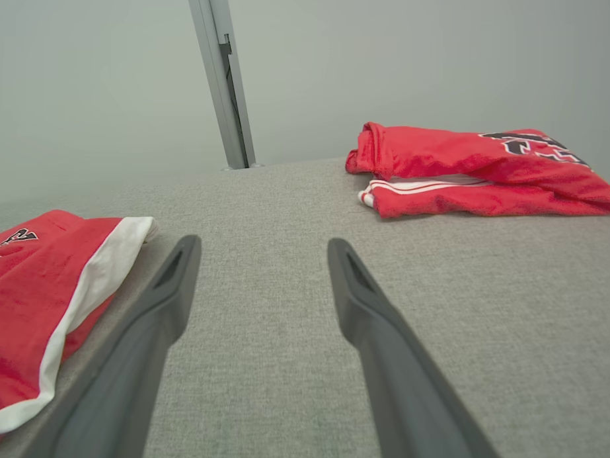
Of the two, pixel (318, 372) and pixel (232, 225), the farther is pixel (232, 225).
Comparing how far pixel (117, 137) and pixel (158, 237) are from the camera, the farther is pixel (117, 137).
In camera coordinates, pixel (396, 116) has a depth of 67 cm.
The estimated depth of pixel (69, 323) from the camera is 18 cm.
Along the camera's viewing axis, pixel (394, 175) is 32 cm out.
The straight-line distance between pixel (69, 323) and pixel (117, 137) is 61 cm.
